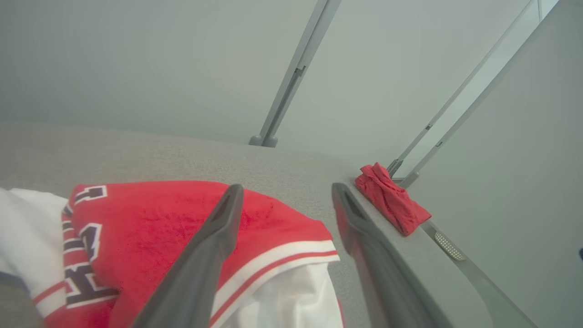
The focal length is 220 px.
Q1. Relative to the camera, is the point at 224,17 nearer than the point at 437,75?
A1. yes

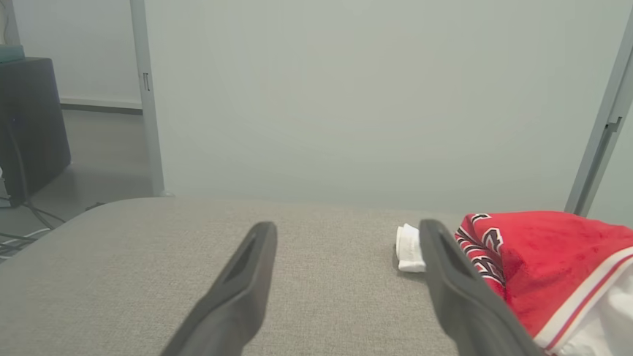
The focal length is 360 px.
Q2. Relative to the camera, is the point at 351,188 nearer than the point at 490,58?
A2. no

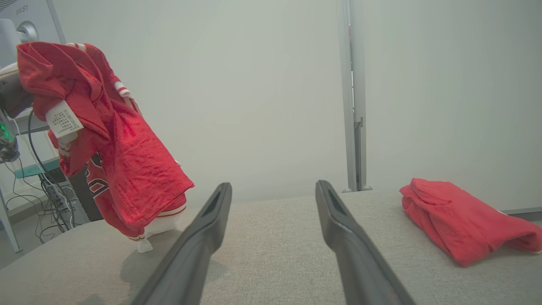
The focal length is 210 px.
Q3. Relative to the camera, is the point at 240,113 nearer than the point at 63,192?
A3. yes

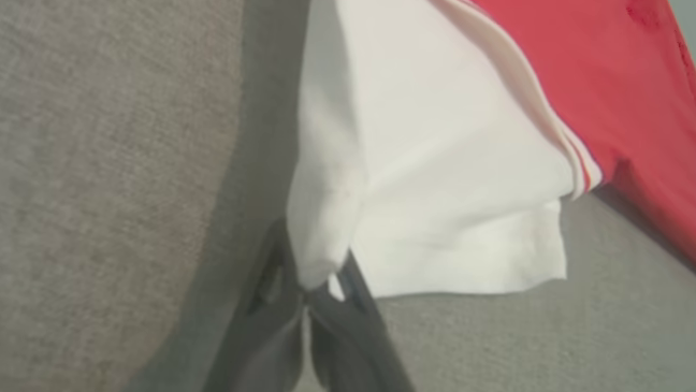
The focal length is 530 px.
Q4. Relative to the camera, is the point at 465,344 nearer than the point at 676,385?
A4. yes

